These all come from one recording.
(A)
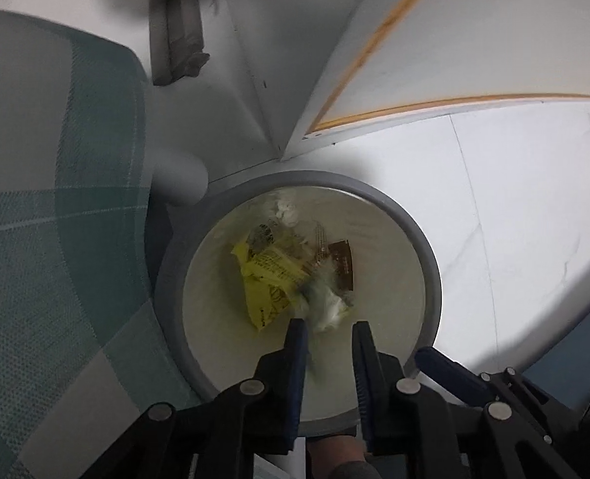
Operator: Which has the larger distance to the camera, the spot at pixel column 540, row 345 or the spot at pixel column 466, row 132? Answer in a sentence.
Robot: When the spot at pixel column 540, row 345 and the spot at pixel column 466, row 132 are compared by camera distance, the farther is the spot at pixel column 540, row 345.
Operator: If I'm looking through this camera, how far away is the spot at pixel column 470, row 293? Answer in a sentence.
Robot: In this image, the depth of the spot at pixel column 470, row 293 is roughly 464 mm.
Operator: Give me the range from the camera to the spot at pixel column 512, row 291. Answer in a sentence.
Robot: The z-distance from the camera to the spot at pixel column 512, row 291 is 480 mm.
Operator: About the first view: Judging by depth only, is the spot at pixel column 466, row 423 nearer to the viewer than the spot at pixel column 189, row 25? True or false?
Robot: true
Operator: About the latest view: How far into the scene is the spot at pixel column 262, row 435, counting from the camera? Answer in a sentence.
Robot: The spot at pixel column 262, row 435 appears at a camera distance of 60 mm.
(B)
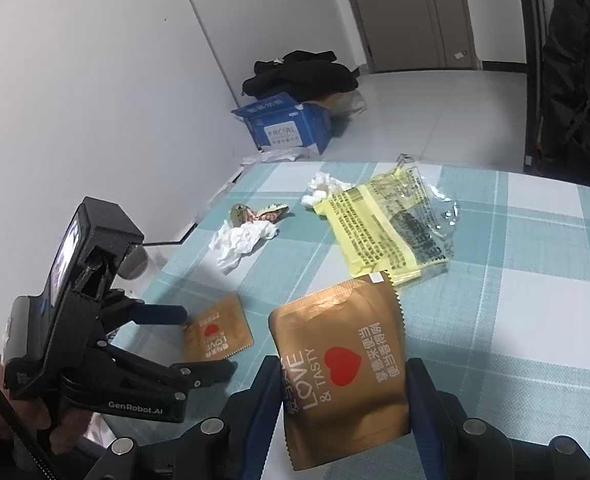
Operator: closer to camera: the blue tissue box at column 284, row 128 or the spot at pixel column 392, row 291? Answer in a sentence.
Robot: The blue tissue box at column 284, row 128 and the spot at pixel column 392, row 291 differ in depth, and the closer of them is the spot at pixel column 392, row 291.
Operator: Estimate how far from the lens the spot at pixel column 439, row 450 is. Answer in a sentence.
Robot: The z-distance from the camera to the spot at pixel column 439, row 450 is 59 mm.
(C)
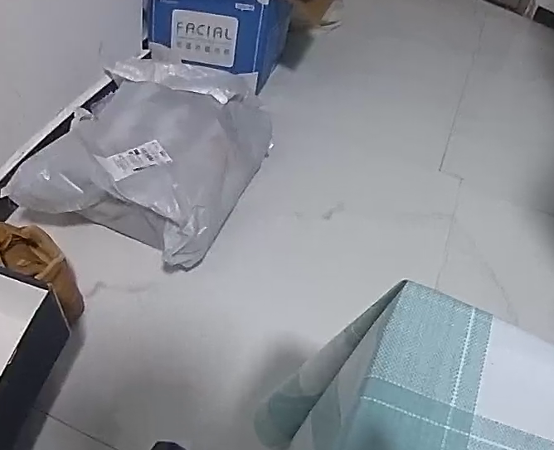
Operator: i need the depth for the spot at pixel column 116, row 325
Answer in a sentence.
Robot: The depth of the spot at pixel column 116, row 325 is 710 mm.
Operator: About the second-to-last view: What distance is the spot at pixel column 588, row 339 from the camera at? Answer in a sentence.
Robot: Looking through the camera, the spot at pixel column 588, row 339 is about 123 mm away.
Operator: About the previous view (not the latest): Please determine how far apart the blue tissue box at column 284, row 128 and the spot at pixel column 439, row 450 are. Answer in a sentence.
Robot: As the crow flies, the blue tissue box at column 284, row 128 to the spot at pixel column 439, row 450 is 1334 mm.
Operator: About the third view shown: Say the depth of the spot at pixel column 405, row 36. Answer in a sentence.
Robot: Relative to the camera, the spot at pixel column 405, row 36 sits at a depth of 1503 mm.
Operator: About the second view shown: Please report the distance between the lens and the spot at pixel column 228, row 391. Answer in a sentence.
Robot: The depth of the spot at pixel column 228, row 391 is 208 mm.
